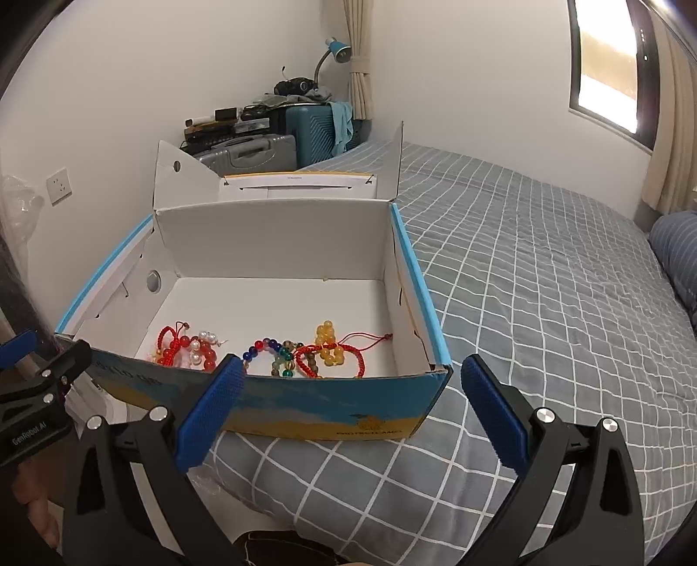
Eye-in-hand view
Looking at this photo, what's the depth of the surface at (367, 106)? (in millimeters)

It's about 1101 millimeters away.

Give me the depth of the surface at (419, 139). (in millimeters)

It's roughly 1175 millimeters from the lens.

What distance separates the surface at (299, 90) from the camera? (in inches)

I'd say 36.4 inches.

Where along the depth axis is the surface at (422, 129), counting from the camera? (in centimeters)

It's 113.9 centimeters away.

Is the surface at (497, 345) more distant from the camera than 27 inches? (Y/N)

N.

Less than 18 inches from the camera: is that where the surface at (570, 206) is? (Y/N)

N.

